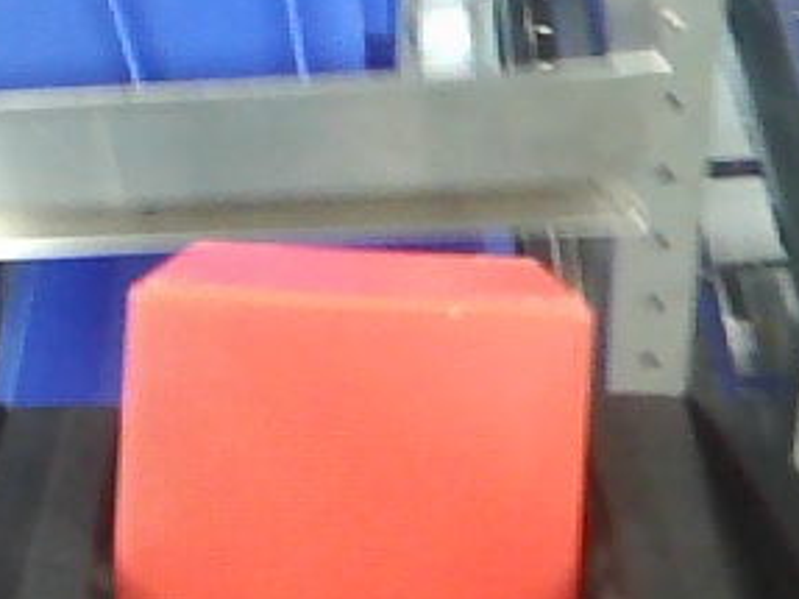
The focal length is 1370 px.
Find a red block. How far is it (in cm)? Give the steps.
Location: (357, 424)
Opposite edges: (118, 491), (579, 515)
Size in the image = sqrt((579 - 118)**2 + (515 - 491)**2) = 462 px
Physical size ~ 3.4 cm
Depth = focal length * physical size / size in the image = 1370 * 3.4 / 462 = 10.1 cm
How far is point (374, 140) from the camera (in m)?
0.57
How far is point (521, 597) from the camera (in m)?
0.10
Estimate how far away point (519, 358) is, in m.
0.10
